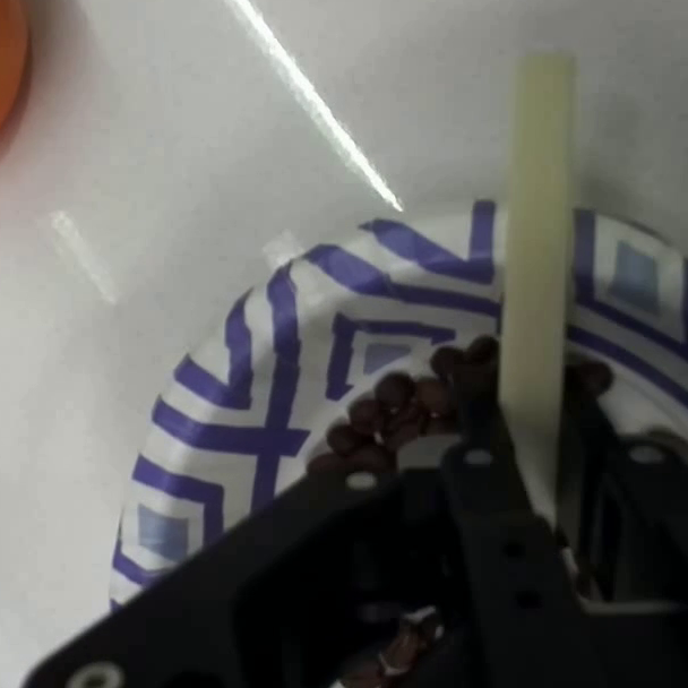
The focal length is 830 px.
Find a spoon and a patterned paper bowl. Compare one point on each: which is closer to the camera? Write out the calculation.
Spoon: at (538, 285), depth ≈ 15.1 cm
Patterned paper bowl: at (277, 422), depth ≈ 18.4 cm
Compare the depths: 15.1 < 18.4
Closer: spoon
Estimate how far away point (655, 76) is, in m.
0.179
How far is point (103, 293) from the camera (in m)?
0.204
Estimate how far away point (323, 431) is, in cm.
19.3
